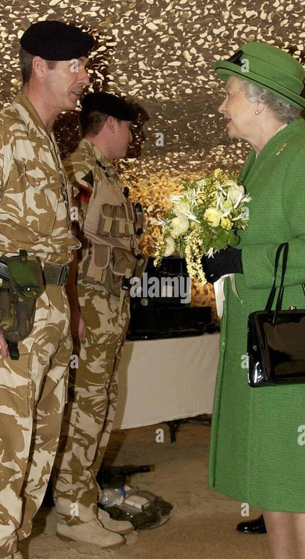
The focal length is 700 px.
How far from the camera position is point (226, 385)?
2024 millimetres

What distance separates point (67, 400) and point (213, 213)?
137 cm

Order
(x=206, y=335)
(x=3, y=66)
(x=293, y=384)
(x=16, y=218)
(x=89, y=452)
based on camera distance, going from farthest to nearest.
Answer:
(x=3, y=66) > (x=206, y=335) > (x=89, y=452) > (x=16, y=218) > (x=293, y=384)

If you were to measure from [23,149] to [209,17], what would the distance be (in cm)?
316

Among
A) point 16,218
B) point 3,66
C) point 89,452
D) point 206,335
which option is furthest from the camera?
point 3,66

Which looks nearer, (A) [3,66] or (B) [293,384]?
(B) [293,384]

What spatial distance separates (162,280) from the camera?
4.54m

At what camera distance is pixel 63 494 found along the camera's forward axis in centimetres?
283

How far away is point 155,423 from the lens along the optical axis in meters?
3.79

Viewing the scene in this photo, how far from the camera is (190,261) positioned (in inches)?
77.0

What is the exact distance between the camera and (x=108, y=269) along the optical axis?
2.89m

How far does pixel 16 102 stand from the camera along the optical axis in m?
2.32

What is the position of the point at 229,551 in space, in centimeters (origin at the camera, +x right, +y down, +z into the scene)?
(30, 106, 269)

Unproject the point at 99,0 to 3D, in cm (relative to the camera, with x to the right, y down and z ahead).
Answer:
(-35, -186, 481)

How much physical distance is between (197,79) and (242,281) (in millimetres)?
3819

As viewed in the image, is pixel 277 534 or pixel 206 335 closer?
pixel 277 534

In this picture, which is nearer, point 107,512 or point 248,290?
point 248,290

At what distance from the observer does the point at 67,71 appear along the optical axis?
91.6 inches

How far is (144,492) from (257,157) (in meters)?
1.96

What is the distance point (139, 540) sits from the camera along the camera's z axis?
2.84 metres

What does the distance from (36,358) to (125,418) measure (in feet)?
5.26

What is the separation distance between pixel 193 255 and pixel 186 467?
97.6 inches

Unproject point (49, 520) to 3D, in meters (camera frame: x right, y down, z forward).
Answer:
(-0.46, 1.07, 3.09)
